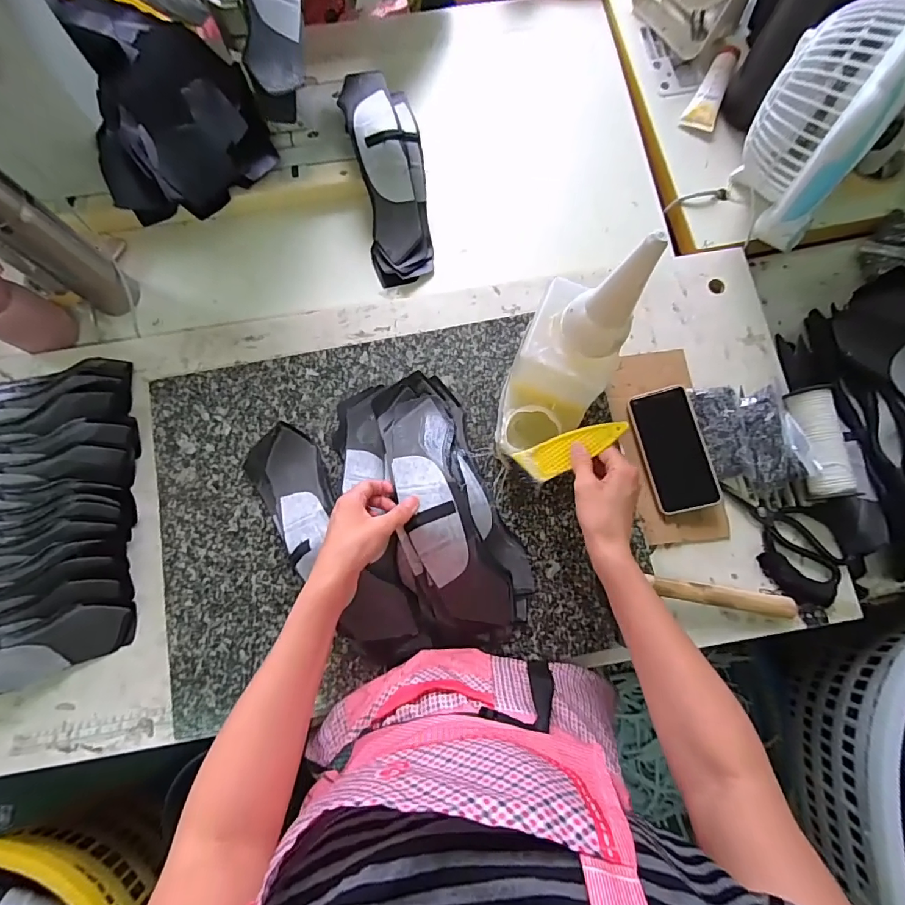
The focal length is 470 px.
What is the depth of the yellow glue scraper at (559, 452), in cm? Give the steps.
Edges: (523, 469), (628, 424)
Real span parallel to the image plane ≈ 12.6 cm
Span in pixels = sqrt((628 - 523)^2 + (469 - 424)^2) = 114 px
Depth = focal length * real span / span in pixels = 470 * 12.6 / 114 = 51.9 cm
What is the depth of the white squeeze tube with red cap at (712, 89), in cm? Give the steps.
Edges: (725, 46), (695, 131)
Real span parallel to the image plane ≈ 14.1 cm
Span in pixels = sqrt((725 - 695)^2 + (131 - 46)^2) = 90 px
Depth = focal length * real span / span in pixels = 470 * 14.1 / 90 = 73.6 cm
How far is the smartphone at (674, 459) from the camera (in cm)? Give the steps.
Edges: (651, 392), (693, 511)
Real span parallel to the image plane ≈ 16.5 cm
Span in pixels = sqrt((693 - 651)^2 + (511 - 392)^2) = 126 px
Depth = focal length * real span / span in pixels = 470 * 16.5 / 126 = 61.5 cm
